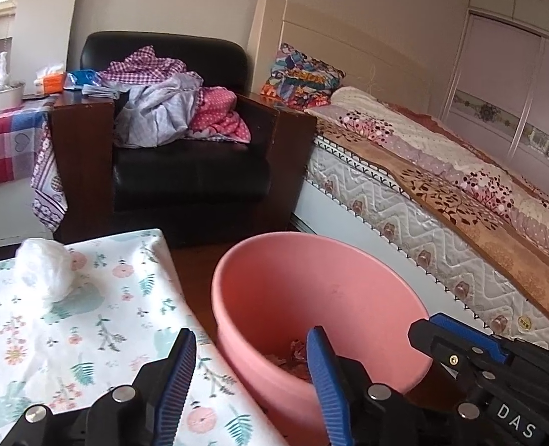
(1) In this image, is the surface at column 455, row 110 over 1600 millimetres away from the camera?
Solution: Yes
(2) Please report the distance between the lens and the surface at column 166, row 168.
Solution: Approximately 915 millimetres
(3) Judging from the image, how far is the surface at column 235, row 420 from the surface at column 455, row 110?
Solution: Approximately 3455 millimetres
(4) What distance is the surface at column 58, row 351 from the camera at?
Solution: Approximately 193 millimetres
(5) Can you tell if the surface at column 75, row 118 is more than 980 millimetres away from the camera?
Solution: No
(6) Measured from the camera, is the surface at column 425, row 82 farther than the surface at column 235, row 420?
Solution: Yes
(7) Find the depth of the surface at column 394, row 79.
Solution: Approximately 2071 millimetres
